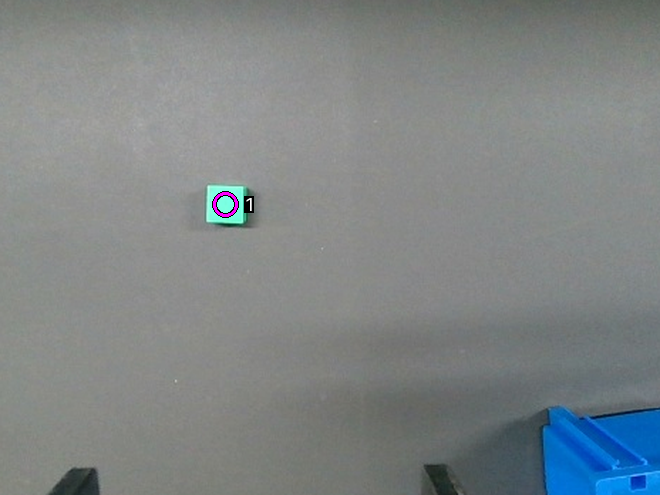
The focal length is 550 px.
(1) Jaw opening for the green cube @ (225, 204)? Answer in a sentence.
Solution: The real width of the green cube @ (225, 204) is roughly 4.1 cm.
